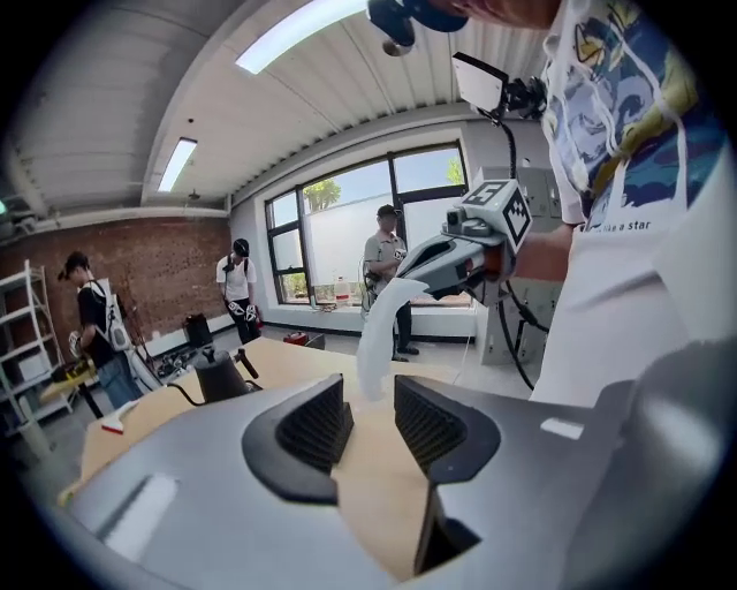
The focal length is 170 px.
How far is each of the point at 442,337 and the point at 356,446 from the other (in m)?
2.01

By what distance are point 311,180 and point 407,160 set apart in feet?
5.25

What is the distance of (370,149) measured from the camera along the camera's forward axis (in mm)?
1897

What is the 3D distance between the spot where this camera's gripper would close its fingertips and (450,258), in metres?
0.14

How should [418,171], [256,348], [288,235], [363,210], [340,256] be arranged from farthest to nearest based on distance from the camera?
1. [288,235]
2. [340,256]
3. [363,210]
4. [418,171]
5. [256,348]

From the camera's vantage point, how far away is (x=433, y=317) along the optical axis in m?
2.05

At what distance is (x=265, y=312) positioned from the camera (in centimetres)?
327.9

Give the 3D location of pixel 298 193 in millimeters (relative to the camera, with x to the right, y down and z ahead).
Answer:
(-1209, -1736, 2699)

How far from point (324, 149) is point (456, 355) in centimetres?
311.2

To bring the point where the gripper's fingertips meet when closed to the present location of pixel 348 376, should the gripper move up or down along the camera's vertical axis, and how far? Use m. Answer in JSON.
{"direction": "down", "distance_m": 0.235}

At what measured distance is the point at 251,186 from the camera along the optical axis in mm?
2644

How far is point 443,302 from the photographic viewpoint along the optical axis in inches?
85.67

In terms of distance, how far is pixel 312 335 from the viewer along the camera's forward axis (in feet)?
8.99

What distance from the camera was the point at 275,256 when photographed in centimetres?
328.8

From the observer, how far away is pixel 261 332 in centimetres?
303.6

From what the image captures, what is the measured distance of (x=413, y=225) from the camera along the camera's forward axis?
218.3cm

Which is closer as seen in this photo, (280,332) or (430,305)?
(430,305)

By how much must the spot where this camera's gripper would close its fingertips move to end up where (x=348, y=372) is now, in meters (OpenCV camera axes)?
(-0.076, 0.232, 0.466)

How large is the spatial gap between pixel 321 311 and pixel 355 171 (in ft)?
7.32

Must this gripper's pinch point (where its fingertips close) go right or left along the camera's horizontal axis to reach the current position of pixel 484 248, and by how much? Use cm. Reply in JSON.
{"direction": "right", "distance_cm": 12.2}

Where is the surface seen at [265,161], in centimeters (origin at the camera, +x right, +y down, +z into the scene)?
(-163.9, -208.4, 216.3)

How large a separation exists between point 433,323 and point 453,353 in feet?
1.42

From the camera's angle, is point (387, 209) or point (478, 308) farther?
point (478, 308)

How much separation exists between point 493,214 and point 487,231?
0.068ft

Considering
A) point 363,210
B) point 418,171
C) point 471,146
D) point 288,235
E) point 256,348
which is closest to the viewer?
point 256,348

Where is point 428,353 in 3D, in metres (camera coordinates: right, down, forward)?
(0.708, 0.713, 1.886)

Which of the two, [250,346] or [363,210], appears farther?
[363,210]
